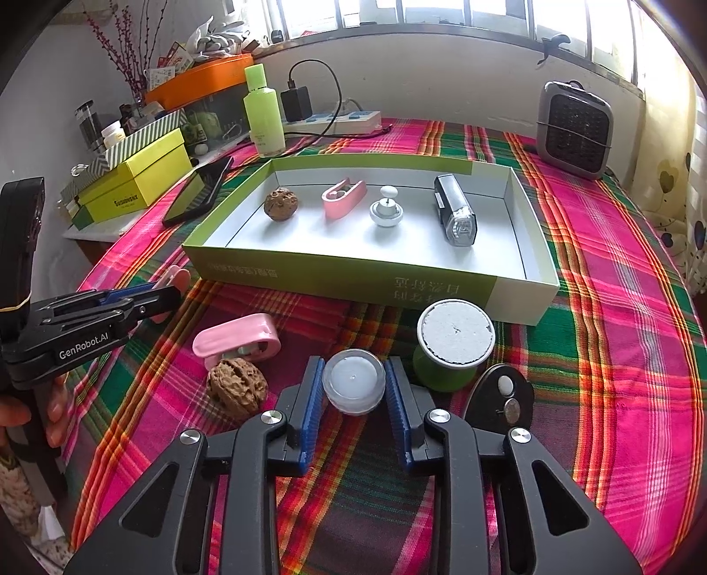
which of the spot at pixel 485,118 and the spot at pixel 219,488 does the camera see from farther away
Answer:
the spot at pixel 485,118
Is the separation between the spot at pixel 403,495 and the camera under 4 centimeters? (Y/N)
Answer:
N
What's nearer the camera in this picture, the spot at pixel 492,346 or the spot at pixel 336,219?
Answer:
the spot at pixel 492,346
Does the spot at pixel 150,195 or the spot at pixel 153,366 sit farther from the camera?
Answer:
the spot at pixel 150,195
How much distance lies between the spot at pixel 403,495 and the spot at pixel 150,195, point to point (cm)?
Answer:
~51.8 centimeters
